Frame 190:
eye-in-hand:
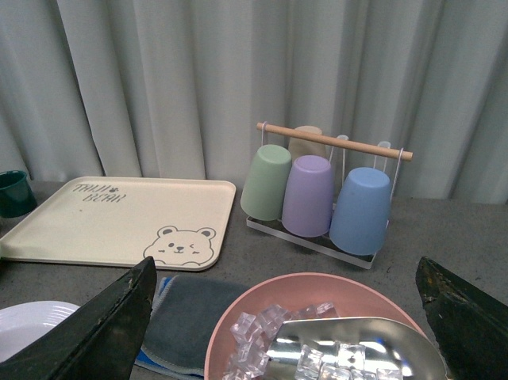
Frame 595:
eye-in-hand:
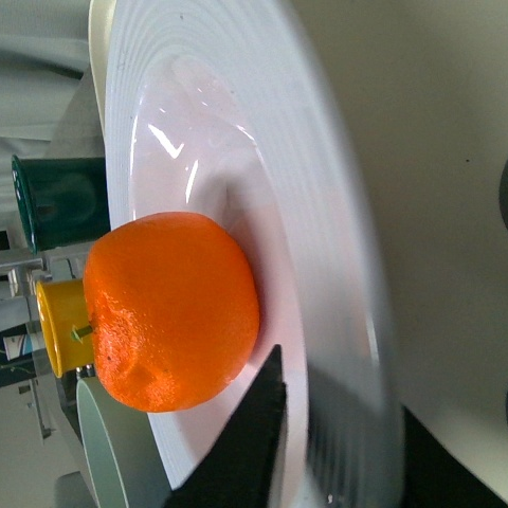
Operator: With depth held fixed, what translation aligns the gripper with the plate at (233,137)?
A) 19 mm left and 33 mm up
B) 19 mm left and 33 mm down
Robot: A)
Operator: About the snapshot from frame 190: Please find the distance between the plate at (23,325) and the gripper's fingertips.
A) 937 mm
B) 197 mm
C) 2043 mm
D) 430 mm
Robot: D)
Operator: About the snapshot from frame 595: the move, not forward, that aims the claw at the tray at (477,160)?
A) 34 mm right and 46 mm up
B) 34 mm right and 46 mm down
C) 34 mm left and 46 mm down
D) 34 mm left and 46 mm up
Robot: A)
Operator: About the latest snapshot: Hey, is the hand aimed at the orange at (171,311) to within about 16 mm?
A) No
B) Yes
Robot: A)
